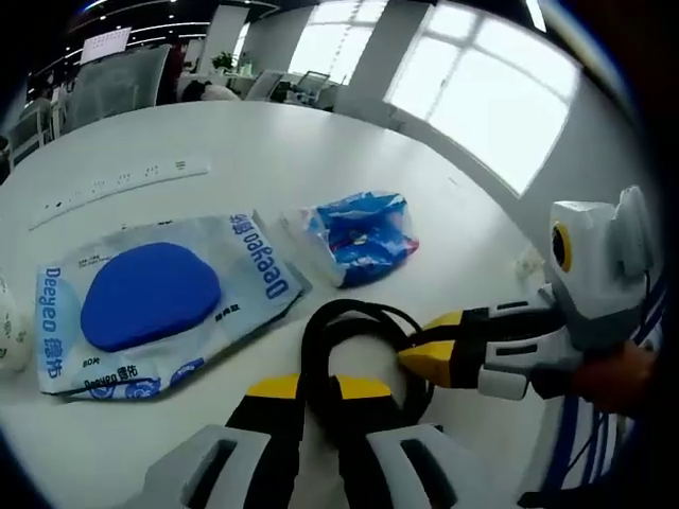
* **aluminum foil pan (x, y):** Aluminum foil pan not visible.
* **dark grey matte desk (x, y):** Dark grey matte desk not found.
